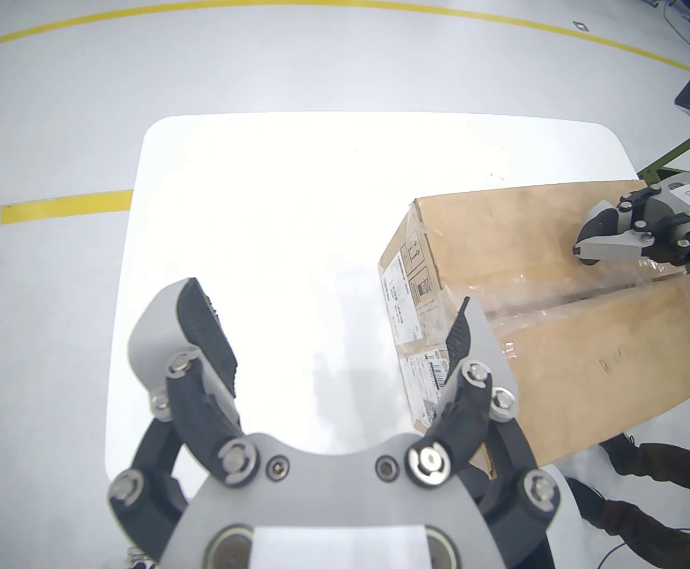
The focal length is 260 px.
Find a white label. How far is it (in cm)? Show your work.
Location: (406, 326)
Opposite edges: (389, 264), (409, 341)
Apparent size = sqrt((409 - 389)**2 + (341 - 264)**2) = 80 px
True size ~ 10.0 cm
Distance = focal length * true size / apparent size = 260 * 10.0 / 80 = 32.5 cm
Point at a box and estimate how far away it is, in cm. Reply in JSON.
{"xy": [561, 317], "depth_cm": 22.1}
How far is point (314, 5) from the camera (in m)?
1.503
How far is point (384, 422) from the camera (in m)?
0.338
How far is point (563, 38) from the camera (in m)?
1.690
